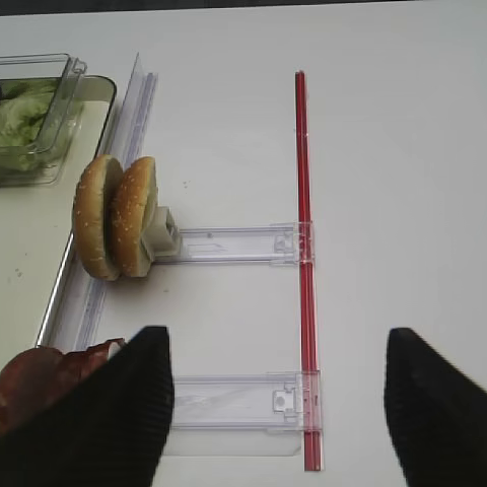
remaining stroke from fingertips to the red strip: 24.0 centimetres
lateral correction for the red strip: 2.4 centimetres to the right
